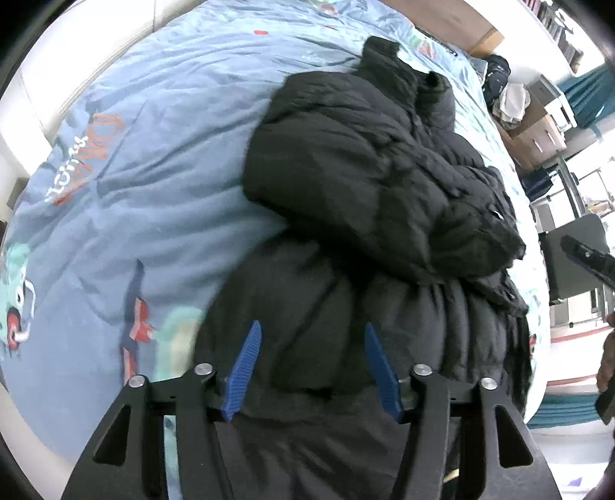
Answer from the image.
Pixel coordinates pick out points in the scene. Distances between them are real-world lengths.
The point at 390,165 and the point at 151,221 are 252 mm apart.
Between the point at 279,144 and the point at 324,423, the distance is 274 mm.
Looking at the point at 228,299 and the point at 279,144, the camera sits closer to the point at 228,299.
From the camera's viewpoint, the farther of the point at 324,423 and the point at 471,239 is the point at 471,239.
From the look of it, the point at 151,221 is 204 mm from the camera.
